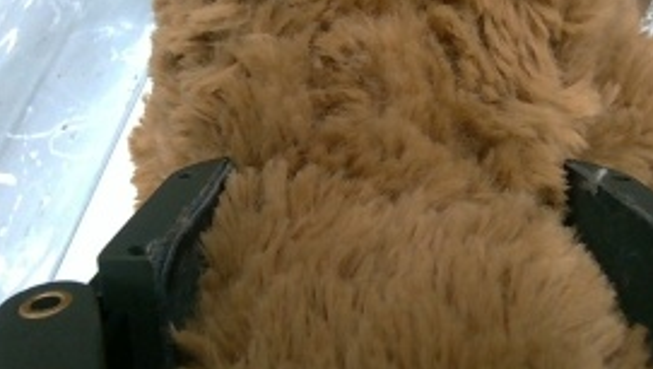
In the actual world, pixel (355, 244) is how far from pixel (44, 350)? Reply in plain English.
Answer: Around 4.3 cm, point to point.
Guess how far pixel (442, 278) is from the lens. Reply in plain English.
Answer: Roughly 7.8 cm.
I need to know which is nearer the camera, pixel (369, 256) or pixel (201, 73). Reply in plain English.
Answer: Pixel (369, 256).
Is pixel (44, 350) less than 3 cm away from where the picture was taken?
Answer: no
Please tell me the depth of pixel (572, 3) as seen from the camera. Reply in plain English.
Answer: Maybe 9.5 cm.
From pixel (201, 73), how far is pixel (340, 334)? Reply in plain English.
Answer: Looks like 5.9 cm.
